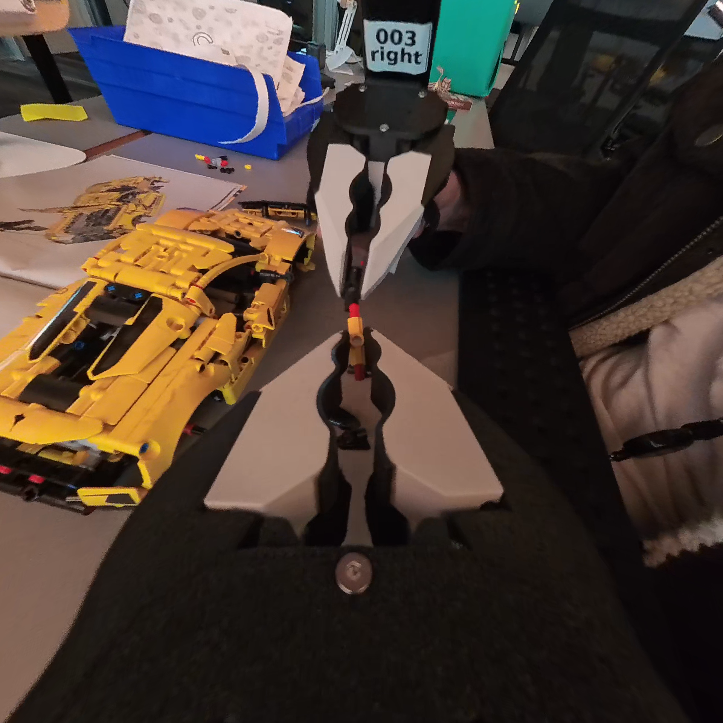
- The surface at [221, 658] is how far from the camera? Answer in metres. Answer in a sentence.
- The surface at [221, 658] is at a depth of 0.041 m.
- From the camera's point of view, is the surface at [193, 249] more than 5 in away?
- Yep
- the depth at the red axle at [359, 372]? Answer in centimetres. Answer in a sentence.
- The distance between the lens and the red axle at [359, 372] is 14.6 cm.
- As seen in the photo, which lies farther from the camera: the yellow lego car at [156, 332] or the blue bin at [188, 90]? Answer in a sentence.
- Between the yellow lego car at [156, 332] and the blue bin at [188, 90], the object deeper in the scene is the blue bin.
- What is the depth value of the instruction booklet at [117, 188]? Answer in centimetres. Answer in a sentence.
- In this image, the depth of the instruction booklet at [117, 188] is roughly 35.9 cm.
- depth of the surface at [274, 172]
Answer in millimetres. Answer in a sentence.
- From the lens, the surface at [274, 172] is about 453 mm away.
